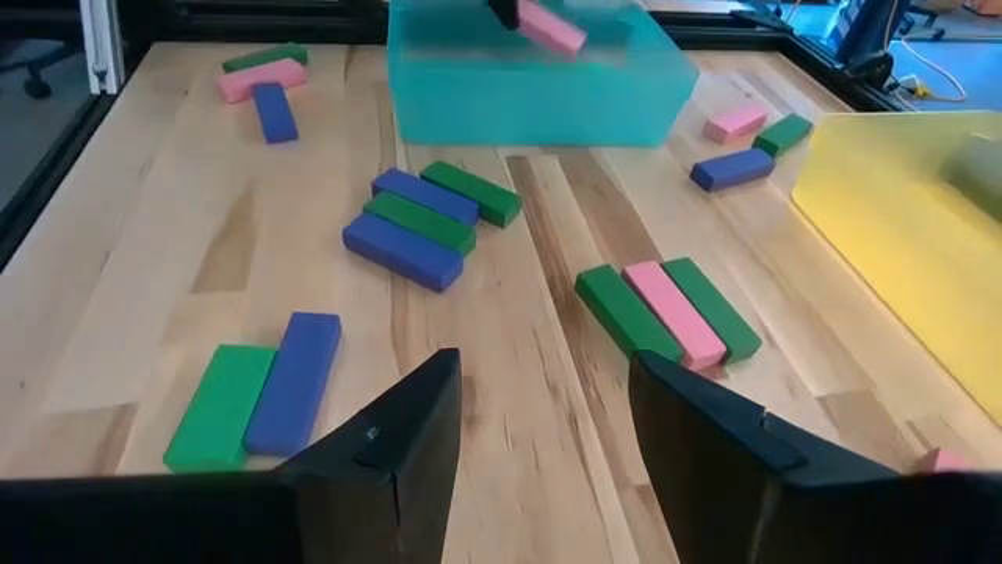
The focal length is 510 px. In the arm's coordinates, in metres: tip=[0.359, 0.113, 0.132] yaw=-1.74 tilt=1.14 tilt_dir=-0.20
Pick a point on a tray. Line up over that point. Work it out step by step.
Tray: pixel (539, 86)
Going straight down, the gripper lands: below the picture
Gap right in the picture ≈ 0.015 m
Gap up in the picture ≈ 0.321 m
Picture right, in the arm's axes = (cos(yaw), sin(yaw)) = (cos(-1.74), sin(-1.74)) = (-0.168, -0.986)
Picture up, in the arm's axes = (-sin(yaw), cos(yaw)) = (0.986, -0.168)
Move = gap right × picture right + gap up × picture up = 0.015 × (-0.168, -0.986) + 0.321 × (0.986, -0.168) = (0.314, -0.069) m
Target = tip + move = (0.359, 0.113) + (0.314, -0.069) = (0.673, 0.044) m
Distance to move = √(0.314² + (-0.069)²) = 0.321 m
Lined up before moving (within 0.02 m)? 0.321 ≥ 0.02, so no
